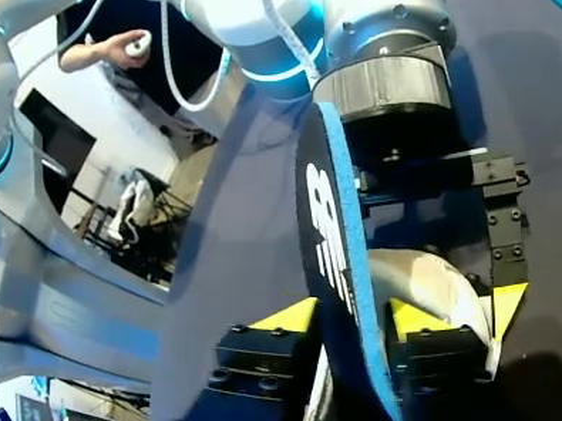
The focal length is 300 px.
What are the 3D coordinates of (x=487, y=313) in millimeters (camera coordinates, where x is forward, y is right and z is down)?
(136, 115, 63)

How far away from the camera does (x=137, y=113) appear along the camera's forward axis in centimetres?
282.8

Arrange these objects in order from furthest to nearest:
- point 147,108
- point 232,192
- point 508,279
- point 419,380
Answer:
1. point 147,108
2. point 232,192
3. point 508,279
4. point 419,380

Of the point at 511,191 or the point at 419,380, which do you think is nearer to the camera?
the point at 419,380

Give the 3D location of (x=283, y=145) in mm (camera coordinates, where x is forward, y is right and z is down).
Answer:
(422, 3, -92)

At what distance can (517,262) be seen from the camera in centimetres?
12.2

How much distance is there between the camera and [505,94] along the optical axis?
0.705 feet

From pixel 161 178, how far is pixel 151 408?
301.6cm

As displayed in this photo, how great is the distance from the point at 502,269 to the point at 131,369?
80.8 centimetres

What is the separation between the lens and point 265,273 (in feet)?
1.056

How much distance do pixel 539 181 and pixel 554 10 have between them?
28.8cm

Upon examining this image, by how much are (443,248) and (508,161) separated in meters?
0.097

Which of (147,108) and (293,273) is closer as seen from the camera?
(293,273)

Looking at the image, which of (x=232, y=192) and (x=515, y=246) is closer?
(x=515, y=246)

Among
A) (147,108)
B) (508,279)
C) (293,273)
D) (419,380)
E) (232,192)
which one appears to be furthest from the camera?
(147,108)

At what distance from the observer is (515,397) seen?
4.63 inches

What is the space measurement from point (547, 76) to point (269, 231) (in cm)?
35.4

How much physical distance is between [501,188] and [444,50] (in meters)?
0.108

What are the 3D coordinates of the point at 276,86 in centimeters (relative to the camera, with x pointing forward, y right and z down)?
(30.3, -0.9, -13.2)

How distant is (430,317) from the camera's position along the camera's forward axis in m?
0.089

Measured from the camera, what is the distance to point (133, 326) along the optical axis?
643 mm

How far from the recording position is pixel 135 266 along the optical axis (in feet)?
6.161

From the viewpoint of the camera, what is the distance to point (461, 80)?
10.30 inches
